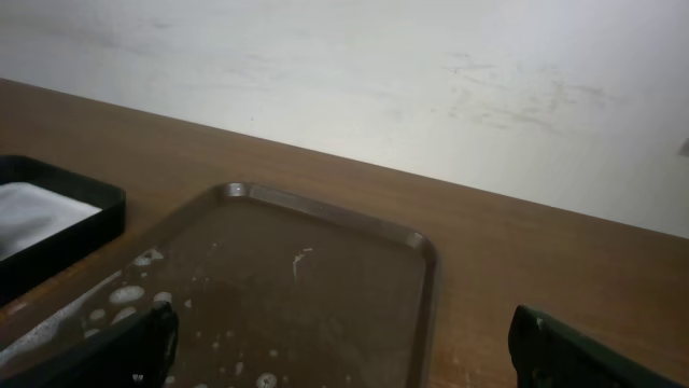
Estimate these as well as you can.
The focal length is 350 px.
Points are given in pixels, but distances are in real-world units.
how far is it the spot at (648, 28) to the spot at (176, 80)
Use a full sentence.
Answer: The Euclidean distance from the spot at (648, 28) to the spot at (176, 80) measures 750 mm.
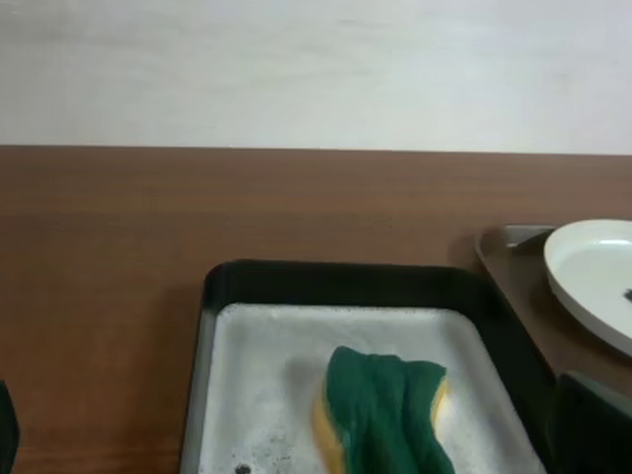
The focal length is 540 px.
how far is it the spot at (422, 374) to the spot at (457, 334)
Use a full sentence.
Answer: The Euclidean distance from the spot at (422, 374) to the spot at (457, 334) measures 70 mm.
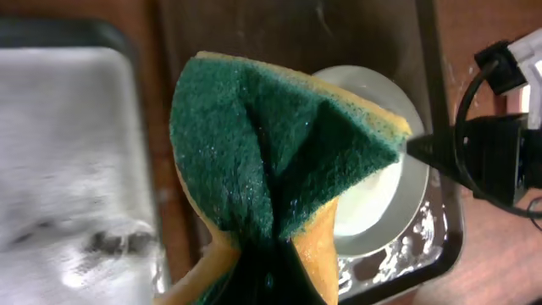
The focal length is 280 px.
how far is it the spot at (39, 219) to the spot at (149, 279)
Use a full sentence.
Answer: The Euclidean distance from the spot at (39, 219) to the spot at (149, 279) measures 90 mm.
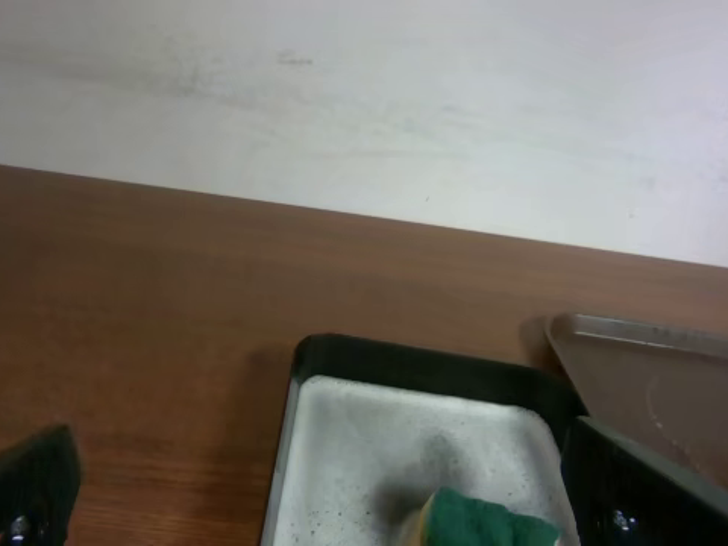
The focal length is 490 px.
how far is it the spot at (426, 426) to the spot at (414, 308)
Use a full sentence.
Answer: The Euclidean distance from the spot at (426, 426) to the spot at (414, 308) measures 151 mm.
